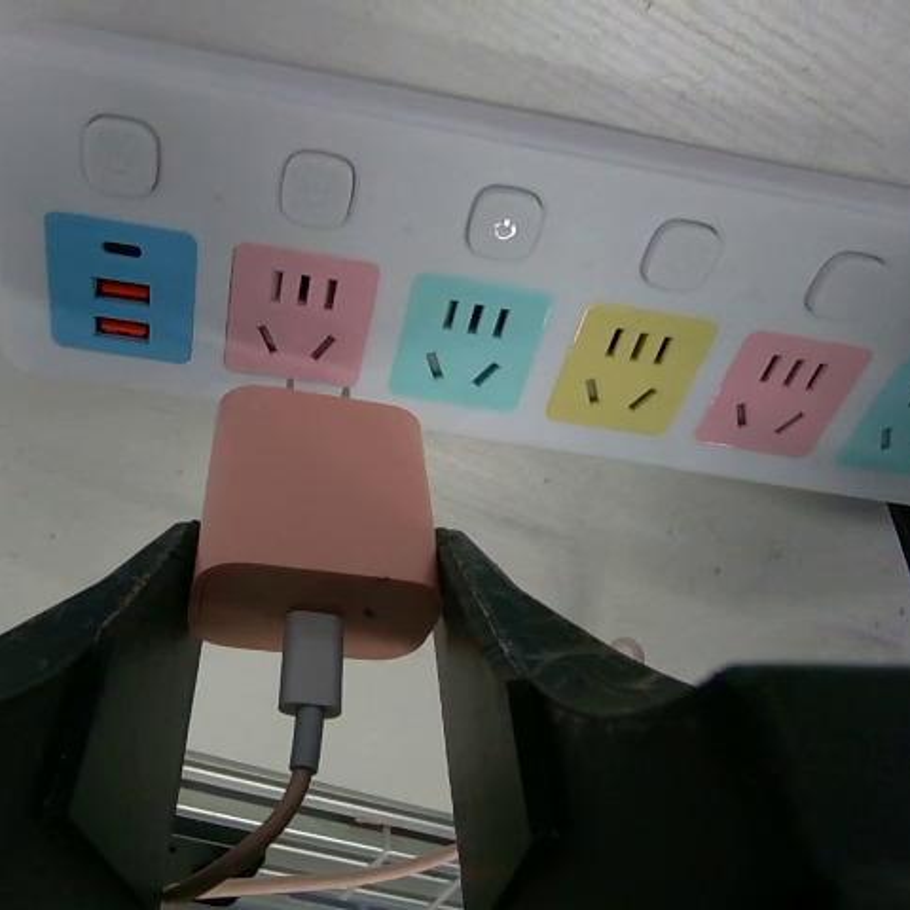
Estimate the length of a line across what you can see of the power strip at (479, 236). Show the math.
Real span ≈ 7.8 cm
Endpoints: (447, 431), (501, 108)
Span in the image = √((501 − 447)² + (431 − 108)²) = 327 px
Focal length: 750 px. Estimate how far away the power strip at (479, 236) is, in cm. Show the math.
Distance = focal length × real span ÷ span in the image = 750 × 7.8 ÷ 327 = 17.9 cm
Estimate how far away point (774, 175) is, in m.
0.173
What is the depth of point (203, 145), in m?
0.154
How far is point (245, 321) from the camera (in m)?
0.179
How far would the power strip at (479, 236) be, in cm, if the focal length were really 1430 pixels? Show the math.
Distance = focal length × real span ÷ span in the image = 1430 × 7.8 ÷ 327 = 34.1 cm
